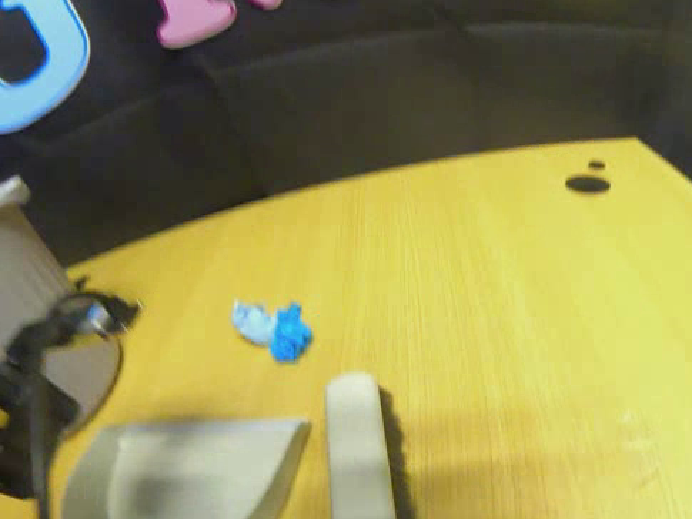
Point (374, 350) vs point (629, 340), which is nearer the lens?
Point (629, 340) is in front.
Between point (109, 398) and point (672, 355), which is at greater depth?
Point (109, 398) is the farther one.
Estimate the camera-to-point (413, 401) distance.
About 12.4 inches.
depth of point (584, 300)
Roughly 13.8 inches.
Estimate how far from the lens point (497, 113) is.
I'd estimate 22.3 inches.
